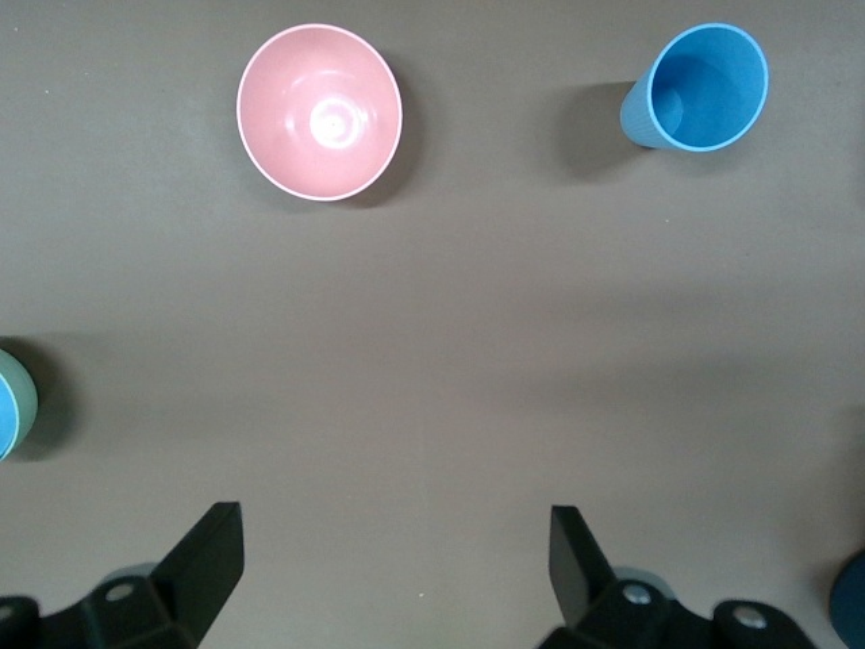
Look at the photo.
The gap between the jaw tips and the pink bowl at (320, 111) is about 40 centimetres.
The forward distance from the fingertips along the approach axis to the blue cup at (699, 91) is 29 centimetres.
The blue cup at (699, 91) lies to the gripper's right.
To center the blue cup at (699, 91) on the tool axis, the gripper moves 23 centimetres to the right and 22 centimetres up.
